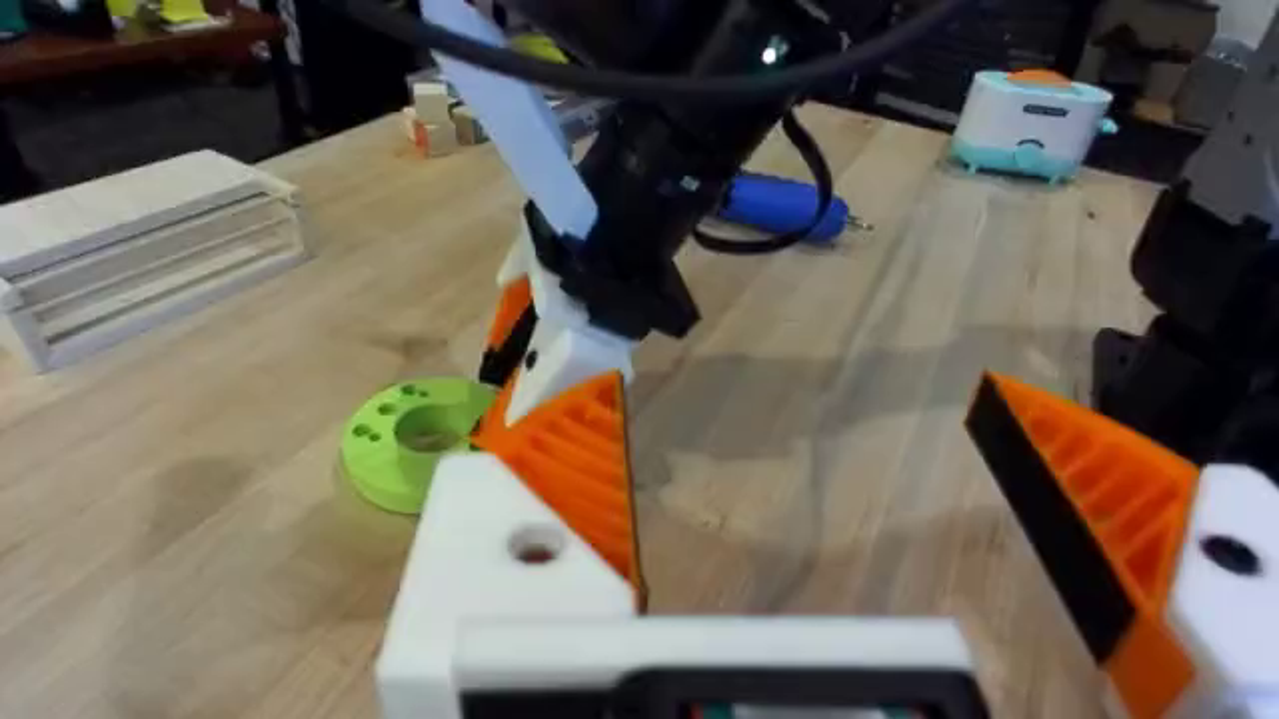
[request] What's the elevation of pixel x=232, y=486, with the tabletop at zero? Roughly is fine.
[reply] ~0 inches
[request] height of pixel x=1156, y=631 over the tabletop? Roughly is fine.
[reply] ~8 inches
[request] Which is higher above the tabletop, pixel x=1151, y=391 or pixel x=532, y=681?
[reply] Pixel x=532, y=681
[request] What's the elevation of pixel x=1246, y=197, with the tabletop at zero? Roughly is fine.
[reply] ~7 inches
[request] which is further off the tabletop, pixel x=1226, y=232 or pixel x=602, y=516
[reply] Pixel x=602, y=516
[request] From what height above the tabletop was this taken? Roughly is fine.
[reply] ~11 inches
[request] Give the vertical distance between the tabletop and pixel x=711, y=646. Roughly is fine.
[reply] ~8 inches
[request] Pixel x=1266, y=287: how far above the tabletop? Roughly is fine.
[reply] ~5 inches
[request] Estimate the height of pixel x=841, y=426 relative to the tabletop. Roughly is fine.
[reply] ~0 inches
